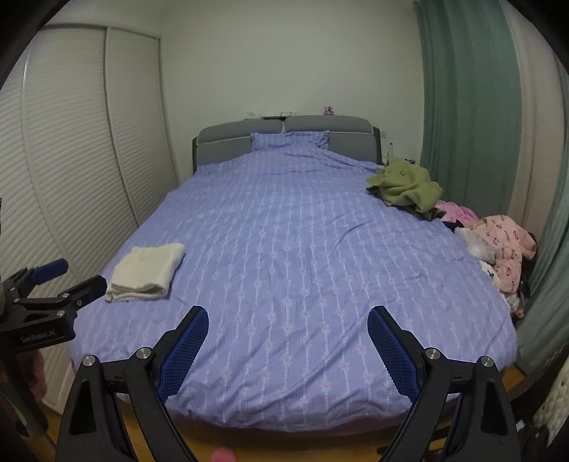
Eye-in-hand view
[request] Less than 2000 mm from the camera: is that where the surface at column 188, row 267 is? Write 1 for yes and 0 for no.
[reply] 1
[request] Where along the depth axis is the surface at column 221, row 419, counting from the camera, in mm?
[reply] 381 mm
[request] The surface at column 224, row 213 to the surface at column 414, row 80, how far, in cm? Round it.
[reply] 237 cm
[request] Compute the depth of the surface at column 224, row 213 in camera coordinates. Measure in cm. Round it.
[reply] 104 cm
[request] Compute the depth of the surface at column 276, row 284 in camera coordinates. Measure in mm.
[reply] 647 mm
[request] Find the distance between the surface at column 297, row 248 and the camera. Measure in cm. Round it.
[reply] 79 cm
